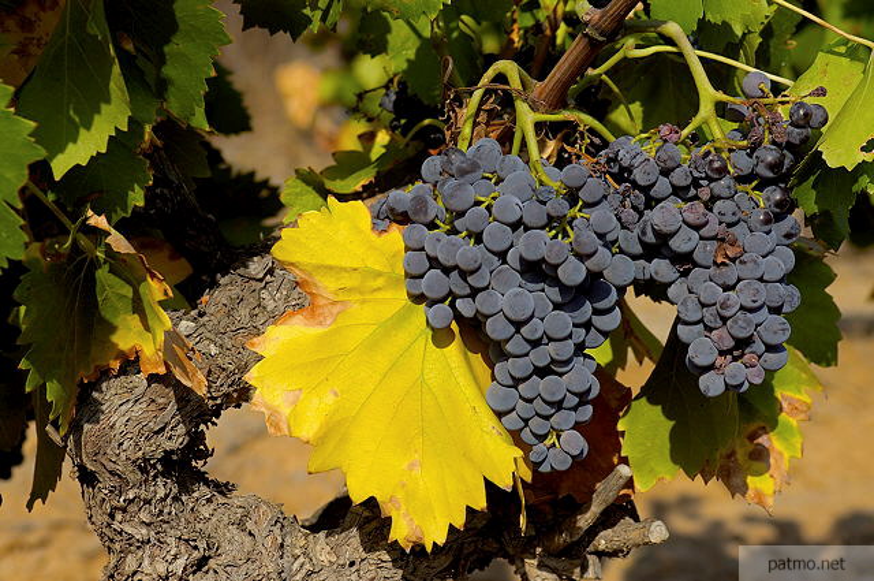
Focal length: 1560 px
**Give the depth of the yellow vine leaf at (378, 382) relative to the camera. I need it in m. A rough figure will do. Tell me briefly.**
Roughly 0.79 meters from the viewpoint.

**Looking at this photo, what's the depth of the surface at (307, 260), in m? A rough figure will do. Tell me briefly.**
Roughly 0.78 meters from the viewpoint.

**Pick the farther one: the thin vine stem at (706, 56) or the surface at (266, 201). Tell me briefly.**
The surface at (266, 201), I'd say.

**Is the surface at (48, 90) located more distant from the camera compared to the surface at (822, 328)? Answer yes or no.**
No.

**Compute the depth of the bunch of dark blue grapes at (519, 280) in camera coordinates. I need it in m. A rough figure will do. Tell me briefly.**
About 0.74 meters from the camera.

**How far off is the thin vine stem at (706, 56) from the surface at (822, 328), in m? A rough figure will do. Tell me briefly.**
Roughly 0.23 meters in a straight line.

